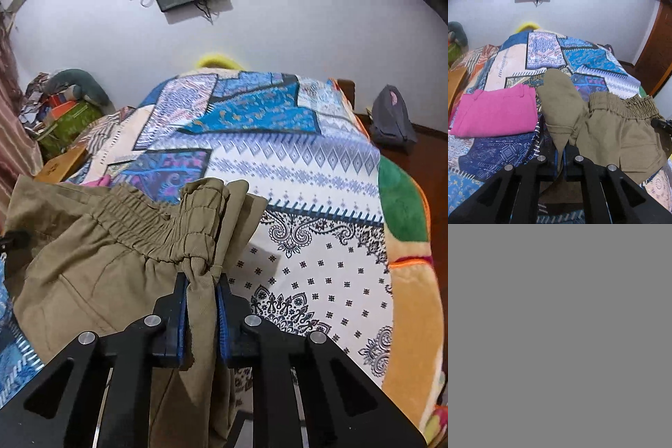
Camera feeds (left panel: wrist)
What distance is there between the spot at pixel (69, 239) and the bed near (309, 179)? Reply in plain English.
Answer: The bed near (309, 179) lies at a distance from the spot at pixel (69, 239) of about 0.279 m.
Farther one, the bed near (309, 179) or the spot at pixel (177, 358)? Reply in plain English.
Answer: Depth comparison of the bed near (309, 179) and the spot at pixel (177, 358): the farther is the bed near (309, 179).
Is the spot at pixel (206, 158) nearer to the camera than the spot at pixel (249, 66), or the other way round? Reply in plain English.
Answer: Of the spot at pixel (249, 66) and the spot at pixel (206, 158), the camera is closer to the spot at pixel (206, 158).
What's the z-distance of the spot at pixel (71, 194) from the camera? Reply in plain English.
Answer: From where the picture was taken, the spot at pixel (71, 194) is about 0.216 m away.
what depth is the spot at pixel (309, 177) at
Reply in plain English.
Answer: Looking through the camera, the spot at pixel (309, 177) is about 0.245 m away.
